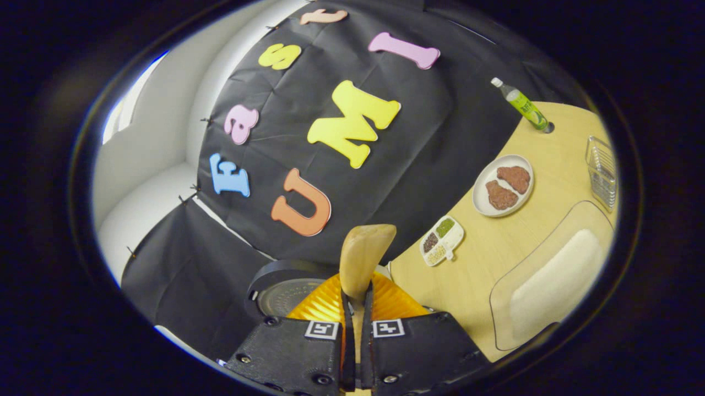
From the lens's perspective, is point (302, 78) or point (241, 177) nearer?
point (302, 78)

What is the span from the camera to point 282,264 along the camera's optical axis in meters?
0.195

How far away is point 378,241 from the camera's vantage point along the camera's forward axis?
0.097 metres

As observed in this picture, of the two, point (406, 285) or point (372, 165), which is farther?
point (372, 165)

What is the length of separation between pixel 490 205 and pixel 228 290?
3.822ft

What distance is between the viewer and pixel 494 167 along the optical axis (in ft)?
1.322

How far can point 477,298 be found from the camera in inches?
10.32

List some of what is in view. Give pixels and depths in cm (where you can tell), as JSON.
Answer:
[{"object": "small divided dish", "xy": [442, 241]}, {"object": "green bottle", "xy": [523, 107]}, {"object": "spoon", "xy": [364, 255], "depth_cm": 9.7}, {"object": "lid", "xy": [286, 289], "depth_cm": 20.4}, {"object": "wire chopstick holder", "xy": [601, 173]}]

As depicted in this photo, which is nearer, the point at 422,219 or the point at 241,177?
the point at 422,219

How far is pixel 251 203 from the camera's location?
32.94 inches

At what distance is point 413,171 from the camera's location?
2.155 ft

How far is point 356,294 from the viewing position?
0.331 feet

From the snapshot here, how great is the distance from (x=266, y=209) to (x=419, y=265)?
76.3 cm

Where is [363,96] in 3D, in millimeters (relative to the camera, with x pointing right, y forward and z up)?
(43, 594, 484)

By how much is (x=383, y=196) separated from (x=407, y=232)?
21.5 centimetres

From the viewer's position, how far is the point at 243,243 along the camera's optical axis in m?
0.861

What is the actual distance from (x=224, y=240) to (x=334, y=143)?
2.849 feet

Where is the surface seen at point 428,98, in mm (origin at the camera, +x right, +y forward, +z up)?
(298, 535, 462)
